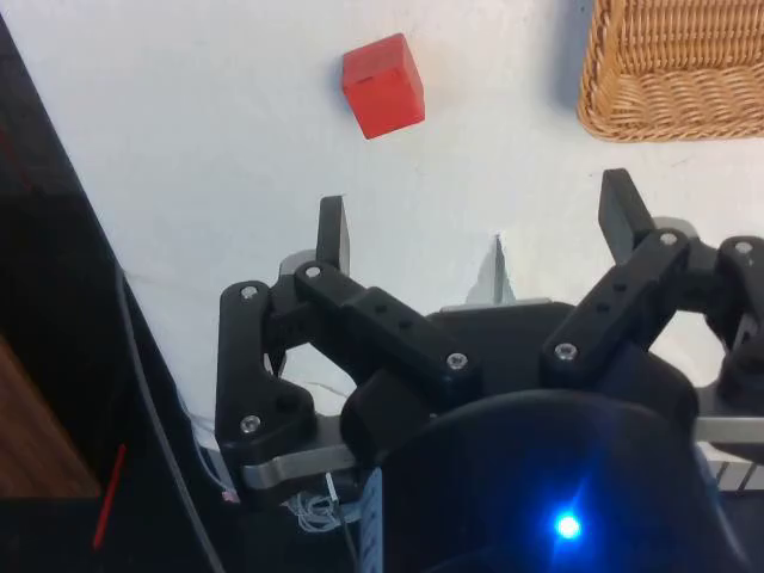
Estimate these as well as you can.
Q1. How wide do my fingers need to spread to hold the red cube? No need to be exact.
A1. 6 centimetres

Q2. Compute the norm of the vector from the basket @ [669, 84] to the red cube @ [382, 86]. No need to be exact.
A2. 22 centimetres

